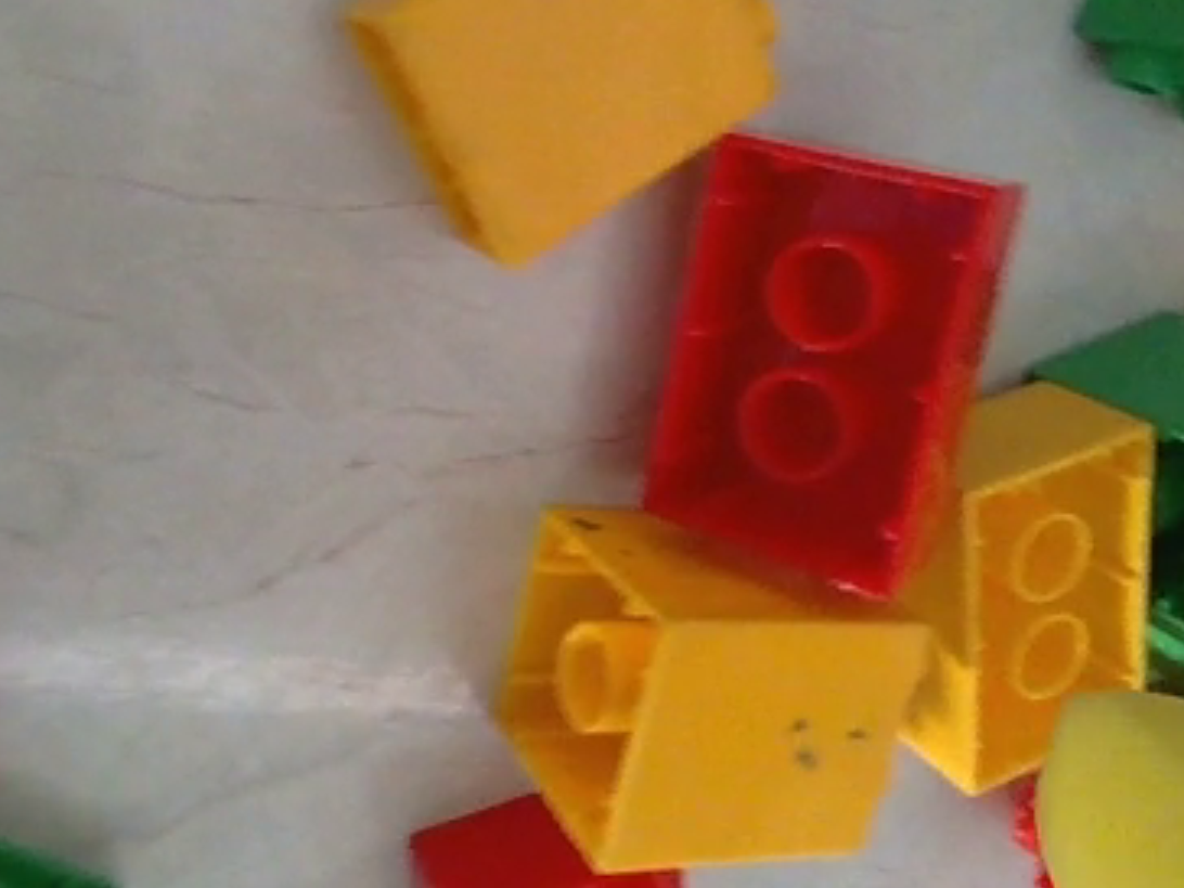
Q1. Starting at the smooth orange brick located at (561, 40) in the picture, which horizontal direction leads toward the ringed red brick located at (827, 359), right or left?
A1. Right.

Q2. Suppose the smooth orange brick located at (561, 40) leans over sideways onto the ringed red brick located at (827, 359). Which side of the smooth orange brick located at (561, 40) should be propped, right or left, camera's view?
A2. Right.

